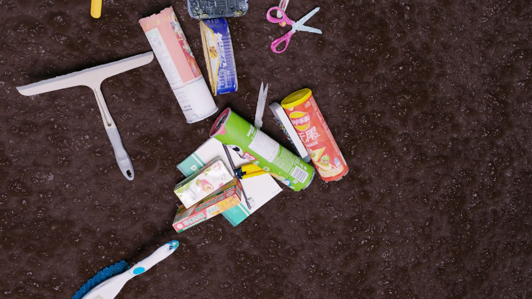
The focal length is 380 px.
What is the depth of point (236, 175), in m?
0.86
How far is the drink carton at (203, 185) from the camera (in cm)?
83.5
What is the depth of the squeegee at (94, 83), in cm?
77.5
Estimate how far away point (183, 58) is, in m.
0.72
